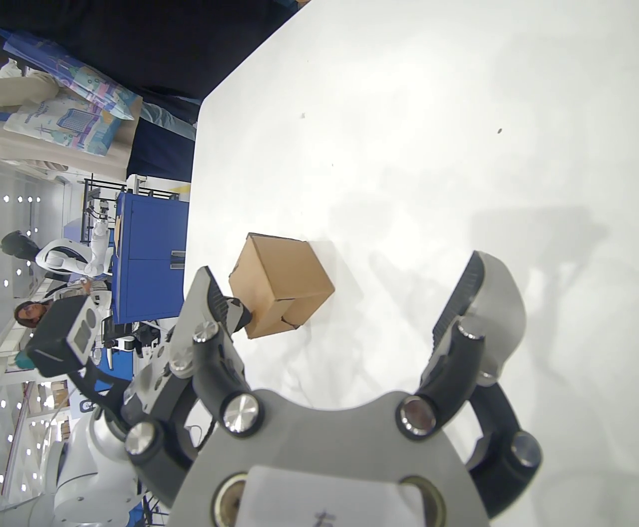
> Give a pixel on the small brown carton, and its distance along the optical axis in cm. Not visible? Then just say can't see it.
<281, 283>, 24 centimeters
